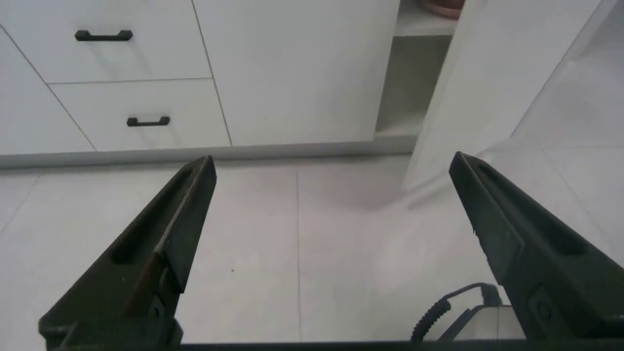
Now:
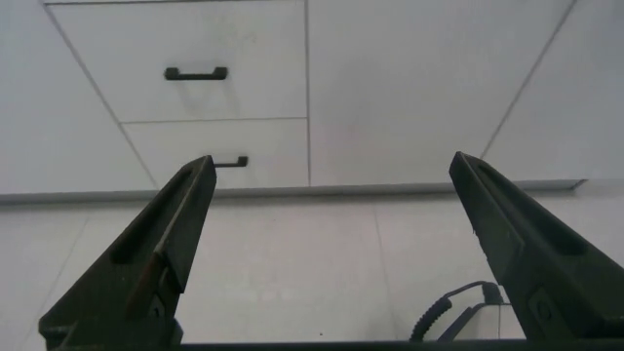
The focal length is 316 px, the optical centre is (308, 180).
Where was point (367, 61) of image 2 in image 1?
[249, 22]
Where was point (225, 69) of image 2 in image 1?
[130, 32]
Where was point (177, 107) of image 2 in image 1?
[95, 68]
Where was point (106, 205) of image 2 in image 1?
[55, 170]
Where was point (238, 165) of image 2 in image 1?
[160, 123]
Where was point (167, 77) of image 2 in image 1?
[78, 38]
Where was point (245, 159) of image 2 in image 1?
[167, 119]
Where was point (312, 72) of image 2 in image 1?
[204, 33]
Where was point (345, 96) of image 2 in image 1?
[239, 55]
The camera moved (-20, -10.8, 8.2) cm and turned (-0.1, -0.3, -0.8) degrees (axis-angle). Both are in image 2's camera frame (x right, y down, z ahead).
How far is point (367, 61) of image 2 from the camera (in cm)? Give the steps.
Match in image 1: (249, 22)
Lens distortion: small
With the camera's turn undone = (249, 22) rotated by (0.1, 0.3, 0.8) degrees = (253, 21)
Disparity in x = 253 - 367 = -114 px
Pixels from centre = 253 - 308 = -55 px
Depth = (focal length · move right - pixels from centre · move ahead) / disparity = (316 · (-20) - (-55) · 8.2) / (-114) = (-6320 - (-451)) / (-114) = -5869 / (-114) = 51.5 cm
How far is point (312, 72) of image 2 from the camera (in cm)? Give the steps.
Match in image 1: (204, 33)
Lens distortion: small
With the camera's turn undone = (204, 33) rotated by (0.1, 0.3, 0.8) degrees = (208, 31)
Disparity in x = 208 - 312 = -104 px
Pixels from centre = 208 - 308 = -100 px
Depth = (focal length · move right - pixels from centre · move ahead) / disparity = (316 · (-20) - (-100) · 8.2) / (-104) = (-6320 - (-820)) / (-104) = -5500 / (-104) = 52.9 cm
